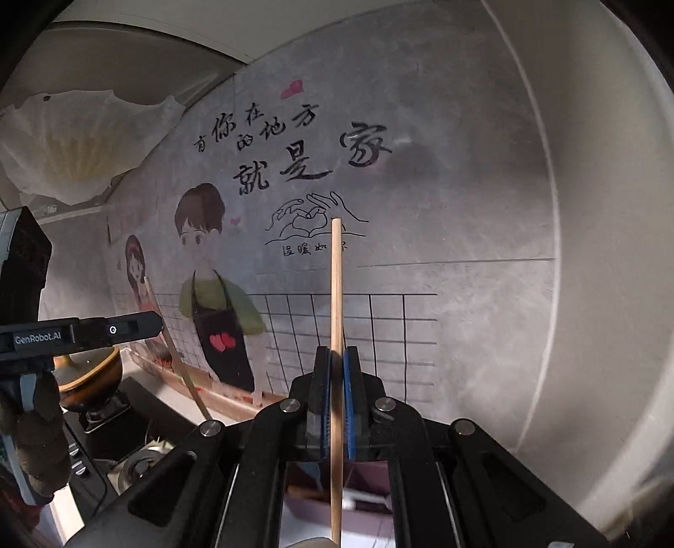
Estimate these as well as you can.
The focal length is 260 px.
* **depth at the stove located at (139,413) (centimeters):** 52.3
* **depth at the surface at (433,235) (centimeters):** 25.9
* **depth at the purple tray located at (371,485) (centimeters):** 27.7
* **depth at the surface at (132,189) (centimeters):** 52.9
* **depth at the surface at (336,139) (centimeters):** 27.3
